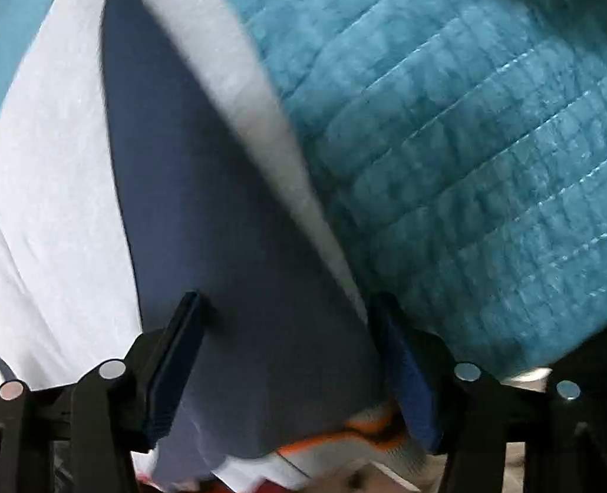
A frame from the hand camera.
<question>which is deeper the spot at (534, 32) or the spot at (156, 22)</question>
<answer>spot at (156, 22)</answer>
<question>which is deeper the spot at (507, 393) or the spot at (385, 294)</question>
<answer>spot at (385, 294)</answer>
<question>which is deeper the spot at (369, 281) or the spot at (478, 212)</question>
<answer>spot at (369, 281)</answer>
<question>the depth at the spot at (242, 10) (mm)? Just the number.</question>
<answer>107</answer>
